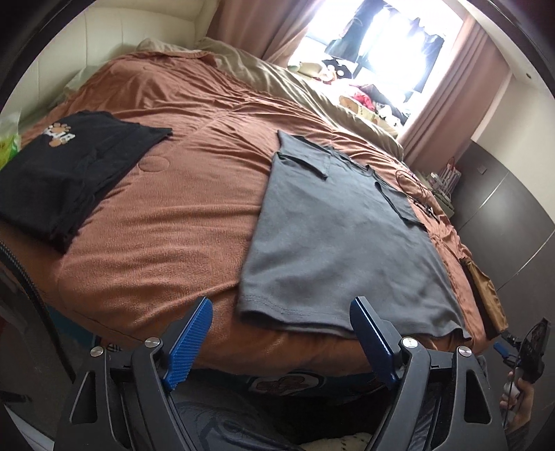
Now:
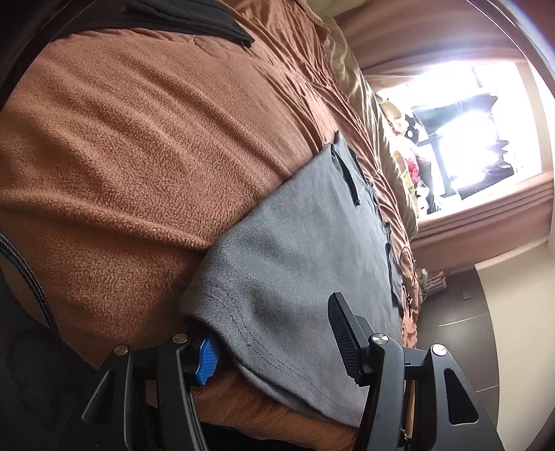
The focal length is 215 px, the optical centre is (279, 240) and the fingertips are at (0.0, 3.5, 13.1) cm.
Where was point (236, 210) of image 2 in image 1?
[242, 254]
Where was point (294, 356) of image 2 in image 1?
[318, 305]
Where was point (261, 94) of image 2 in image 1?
[207, 168]
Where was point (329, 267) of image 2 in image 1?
[319, 242]
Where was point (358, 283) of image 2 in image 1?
[353, 236]
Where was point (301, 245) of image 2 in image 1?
[290, 243]
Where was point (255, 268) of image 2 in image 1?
[267, 276]
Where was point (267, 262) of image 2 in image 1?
[272, 269]
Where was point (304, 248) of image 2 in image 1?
[293, 244]
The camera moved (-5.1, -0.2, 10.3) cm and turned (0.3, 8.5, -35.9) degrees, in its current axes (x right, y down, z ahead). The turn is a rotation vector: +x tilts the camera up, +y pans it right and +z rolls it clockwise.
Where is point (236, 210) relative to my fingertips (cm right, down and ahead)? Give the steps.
Match in image 1: (242, 254)
Lens distortion: small
Corrected for the turn = (242, 254) rotated by (-0.3, -8.5, 35.9) degrees = (209, 220)
Shift in x = 209 - 236 = -27 px
Pixels from centre = 209 - 279 = -70 px
Depth = (focal length · move right - pixels from centre · move ahead) / shift = (215 · (-5.1) - (-70) · 10.3) / (-27) = (-1096.5 - (-721)) / (-27) = -375.5 / (-27) = 13.9 cm
Right of the camera = (x - centre x) · depth / focal length = (236 - 279) · 13.9 / 215 = -2.8 cm
Down from the camera = (y - centre y) · depth / focal length = (210 - 240) · 13.9 / 215 = -1.9 cm
From the fingertips = (right, down, depth) - fingertips = (-2.8, -1.9, 13.9) - (0.0, 3.5, 13.1) = (-2.8, -5.4, 0.8) cm
Between the fingers? no
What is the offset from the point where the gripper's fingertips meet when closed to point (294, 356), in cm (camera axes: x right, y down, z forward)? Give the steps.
Match in image 1: (318, 305)
Lens distortion: noticeable, but triangulation still works here
Corrected for the turn = (318, 305) rotated by (-0.3, -8.5, 35.9) degrees = (242, 307)
Shift in x = 242 - 294 = -52 px
Pixels from centre = 242 - 279 = -37 px
Depth = (focal length · move right - pixels from centre · move ahead) / shift = (215 · (-5.1) - (-37) · 10.3) / (-52) = (-1096.5 - (-381.1)) / (-52) = -715.4 / (-52) = 13.8 cm
Right of the camera ≈ 1.1 cm
Down from the camera ≈ 8.3 cm
From the fingertips = (right, down, depth) - fingertips = (1.1, 8.3, 13.8) - (0.0, 3.5, 13.1) = (1.1, 4.8, 0.7) cm
Between the fingers? no
